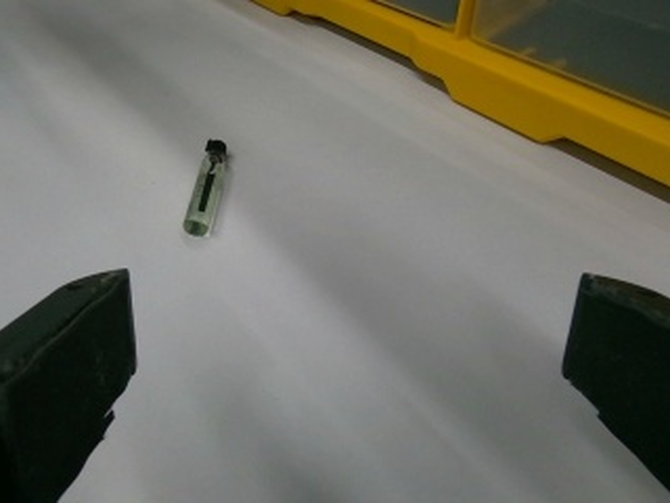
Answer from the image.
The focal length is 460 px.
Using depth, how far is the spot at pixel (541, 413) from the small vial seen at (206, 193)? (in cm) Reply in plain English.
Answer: roughly 14.4 cm
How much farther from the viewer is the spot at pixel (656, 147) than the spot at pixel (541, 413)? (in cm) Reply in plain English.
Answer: Approximately 4.2 cm.
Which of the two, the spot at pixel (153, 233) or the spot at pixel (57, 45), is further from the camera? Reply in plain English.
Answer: The spot at pixel (57, 45) is farther.
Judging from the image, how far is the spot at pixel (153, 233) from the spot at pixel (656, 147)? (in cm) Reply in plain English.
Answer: It comes to 19.7 cm.
